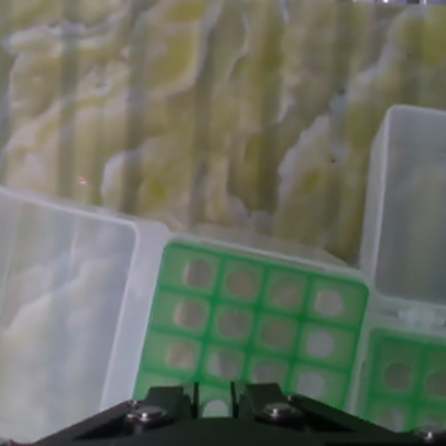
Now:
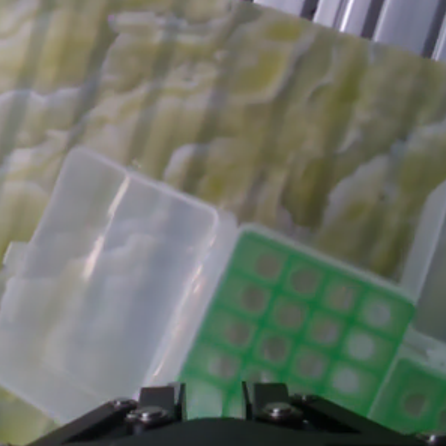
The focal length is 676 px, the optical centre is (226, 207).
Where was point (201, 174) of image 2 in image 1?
[139, 182]
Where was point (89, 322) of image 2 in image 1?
[60, 364]
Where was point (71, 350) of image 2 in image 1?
[49, 398]
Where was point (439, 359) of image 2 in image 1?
[414, 320]
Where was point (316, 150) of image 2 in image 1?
[252, 127]
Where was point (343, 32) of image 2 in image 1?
out of view
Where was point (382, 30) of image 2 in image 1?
out of view
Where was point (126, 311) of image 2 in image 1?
[96, 343]
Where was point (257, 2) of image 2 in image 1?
out of view
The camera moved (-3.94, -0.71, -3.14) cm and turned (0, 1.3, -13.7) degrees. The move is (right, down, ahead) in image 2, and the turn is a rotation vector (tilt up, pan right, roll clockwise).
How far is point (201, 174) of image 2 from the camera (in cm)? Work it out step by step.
Same point in image 1: (139, 182)
Lens distortion: small
Without the rotation = (139, 182) rotated by (0, -1.3, 13.7) degrees = (132, 160)
Shift in x = 132 - 201 = -69 px
Pixels from centre = 132 - 226 = -94 px
Depth = (focal length · move right - pixels from centre · move ahead) / shift = (676 · (-3.94) - (-94) · (-3.14)) / (-69) = (-2663.44 - 295.16) / (-69) = -2958.6 / (-69) = 42.9 cm
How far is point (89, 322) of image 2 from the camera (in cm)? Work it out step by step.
Same point in image 1: (60, 364)
Lens distortion: small
Without the rotation = (60, 364) rotated by (0, -1.3, 13.7) degrees = (11, 319)
Shift in x = 11 - 89 = -78 px
Pixels from centre = 11 - 226 = -215 px
Depth = (focal length · move right - pixels from centre · move ahead) / shift = (676 · (-3.94) - (-215) · (-3.14)) / (-78) = (-2663.44 - 675.1) / (-78) = -3338.54 / (-78) = 42.8 cm
